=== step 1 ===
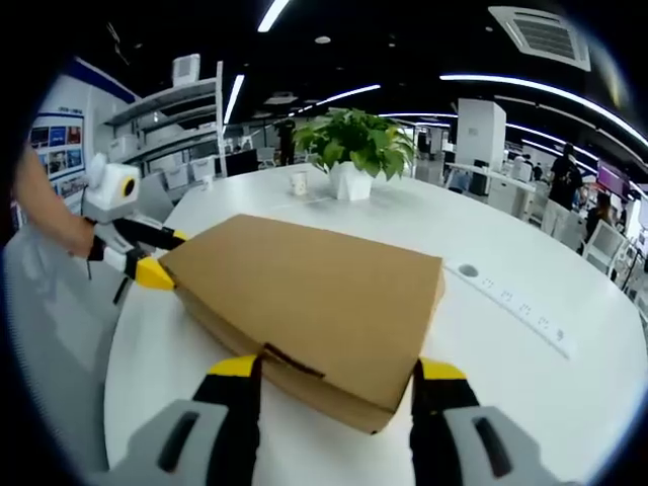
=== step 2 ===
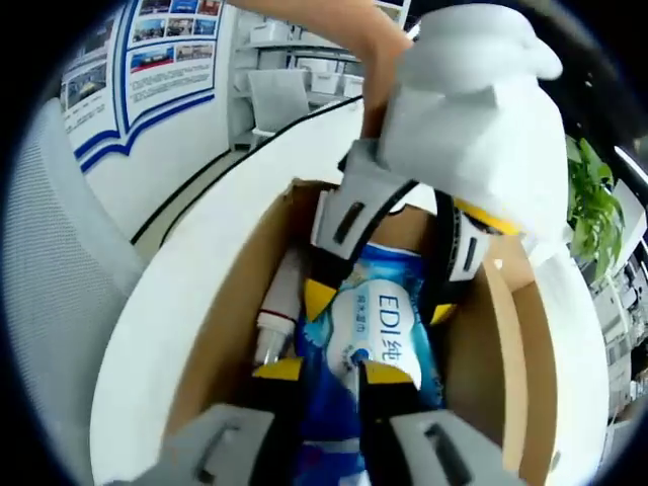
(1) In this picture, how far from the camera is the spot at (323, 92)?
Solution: ~1.585 m
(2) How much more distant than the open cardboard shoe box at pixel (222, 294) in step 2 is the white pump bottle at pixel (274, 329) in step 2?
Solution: ~0.045 m
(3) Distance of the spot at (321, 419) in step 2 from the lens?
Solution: ~0.103 m
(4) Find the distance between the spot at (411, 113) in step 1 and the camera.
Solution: ~4.776 m
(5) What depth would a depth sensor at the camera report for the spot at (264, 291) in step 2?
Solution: ~0.153 m
